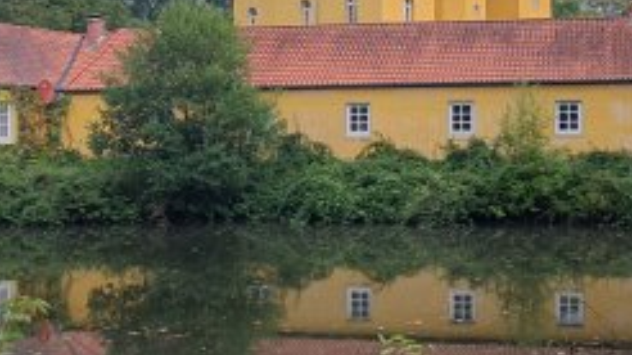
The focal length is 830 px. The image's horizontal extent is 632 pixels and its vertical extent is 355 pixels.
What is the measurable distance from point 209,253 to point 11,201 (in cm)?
707

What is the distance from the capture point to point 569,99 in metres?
22.8

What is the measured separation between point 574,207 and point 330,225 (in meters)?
5.91

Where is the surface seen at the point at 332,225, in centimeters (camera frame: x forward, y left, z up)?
(2061, -44, -115)

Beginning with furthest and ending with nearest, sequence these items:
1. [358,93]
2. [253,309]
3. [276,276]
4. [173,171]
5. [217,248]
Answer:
[358,93], [173,171], [217,248], [276,276], [253,309]

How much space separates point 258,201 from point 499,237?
21.4ft

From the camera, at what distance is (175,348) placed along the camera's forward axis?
940 centimetres

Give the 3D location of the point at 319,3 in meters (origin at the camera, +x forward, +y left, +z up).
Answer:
(35.96, -0.20, 7.66)

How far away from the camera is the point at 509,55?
23.7m

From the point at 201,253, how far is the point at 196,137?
5.13 meters

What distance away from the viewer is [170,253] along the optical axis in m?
16.7

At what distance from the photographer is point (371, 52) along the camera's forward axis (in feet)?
82.3

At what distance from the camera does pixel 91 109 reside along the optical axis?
2607cm

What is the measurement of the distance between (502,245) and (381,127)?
26.1ft

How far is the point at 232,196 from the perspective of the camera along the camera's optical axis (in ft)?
70.4

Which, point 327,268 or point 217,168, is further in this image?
point 217,168

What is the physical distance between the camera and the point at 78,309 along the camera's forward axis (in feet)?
38.3

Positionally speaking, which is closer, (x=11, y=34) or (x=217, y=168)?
(x=217, y=168)

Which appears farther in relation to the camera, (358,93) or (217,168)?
(358,93)

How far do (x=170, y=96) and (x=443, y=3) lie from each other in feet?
70.6

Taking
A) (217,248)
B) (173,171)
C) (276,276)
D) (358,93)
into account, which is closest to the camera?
(276,276)

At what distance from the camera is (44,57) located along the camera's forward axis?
28477 millimetres

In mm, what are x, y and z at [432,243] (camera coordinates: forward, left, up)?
(17486, -2490, -1364)
